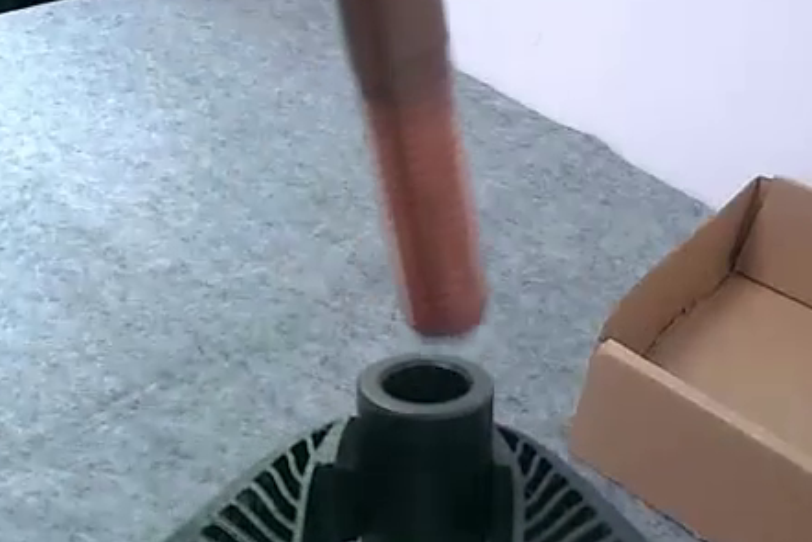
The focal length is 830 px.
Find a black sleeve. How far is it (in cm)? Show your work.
Pixel: (423, 471)
Opposite edges: (336, 489), (492, 493)
Size in the image = sqrt((492 - 336)^2 + (493 - 489)^2) = 156 px
Actual size ≈ 2.3 cm
Depth = focal length * actual size / size in the image = 830 * 2.3 / 156 = 12.2 cm
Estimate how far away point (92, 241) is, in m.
0.431
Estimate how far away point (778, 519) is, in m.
0.310
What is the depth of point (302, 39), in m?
0.629
